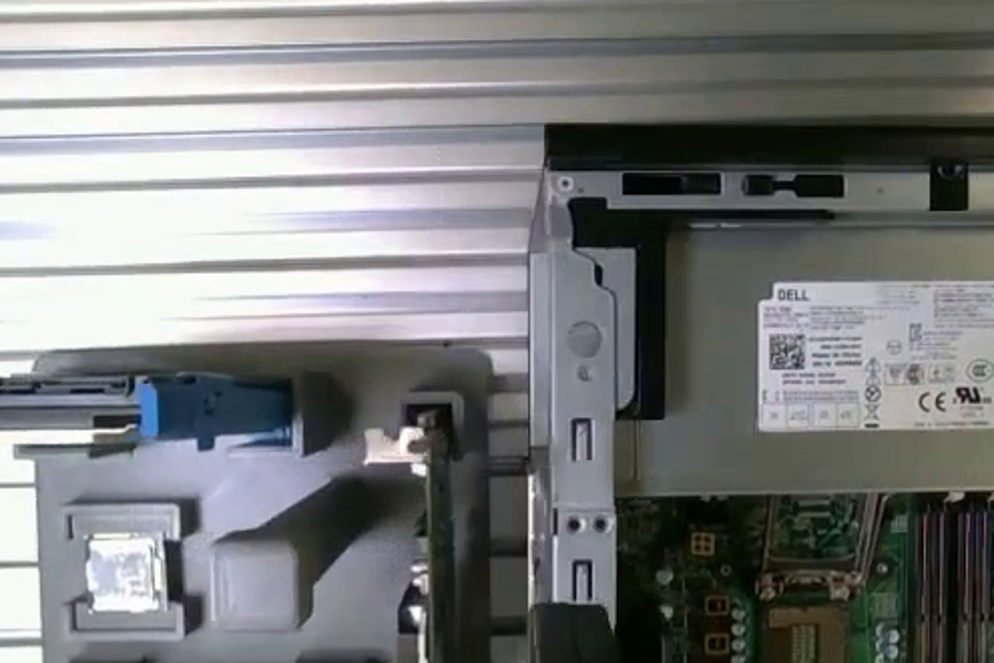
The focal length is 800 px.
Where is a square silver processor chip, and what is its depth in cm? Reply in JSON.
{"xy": [125, 573], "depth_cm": 36.5}
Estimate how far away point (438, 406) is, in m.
0.34
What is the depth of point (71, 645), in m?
0.38
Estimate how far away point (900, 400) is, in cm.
22.8
